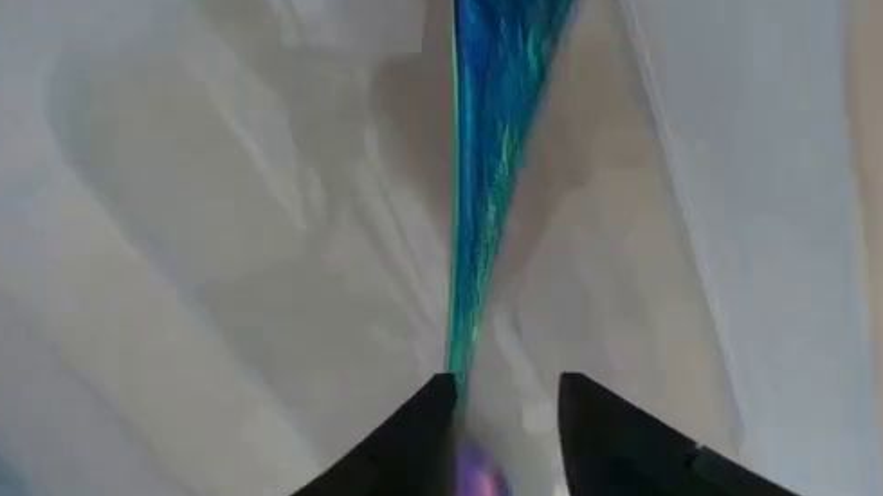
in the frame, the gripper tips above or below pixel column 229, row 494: above
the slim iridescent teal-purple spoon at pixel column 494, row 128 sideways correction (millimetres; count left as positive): 4
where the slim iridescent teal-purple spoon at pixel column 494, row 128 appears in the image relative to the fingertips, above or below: above
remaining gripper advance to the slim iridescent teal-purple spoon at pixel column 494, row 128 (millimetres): 17
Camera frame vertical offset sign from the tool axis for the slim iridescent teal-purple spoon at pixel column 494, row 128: up
